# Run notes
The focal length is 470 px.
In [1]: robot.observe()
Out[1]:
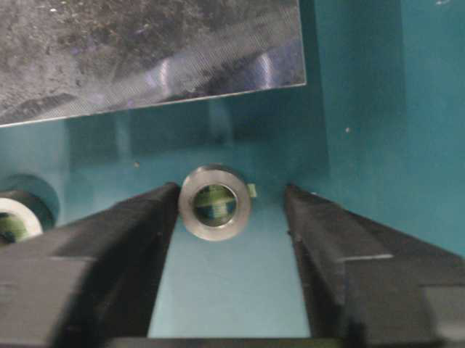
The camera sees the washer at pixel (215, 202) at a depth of 16.8 cm.
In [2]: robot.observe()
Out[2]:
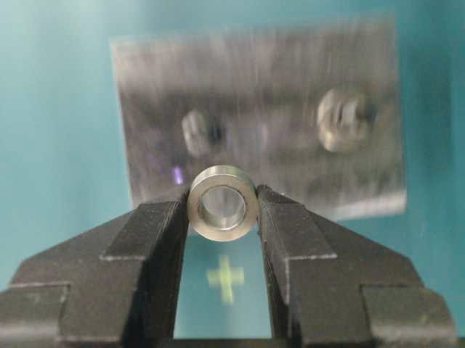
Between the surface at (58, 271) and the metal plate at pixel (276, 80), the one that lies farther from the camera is the metal plate at pixel (276, 80).
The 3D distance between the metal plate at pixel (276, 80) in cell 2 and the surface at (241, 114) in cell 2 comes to 2.6 cm.
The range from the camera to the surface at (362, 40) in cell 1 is 15.8 cm.
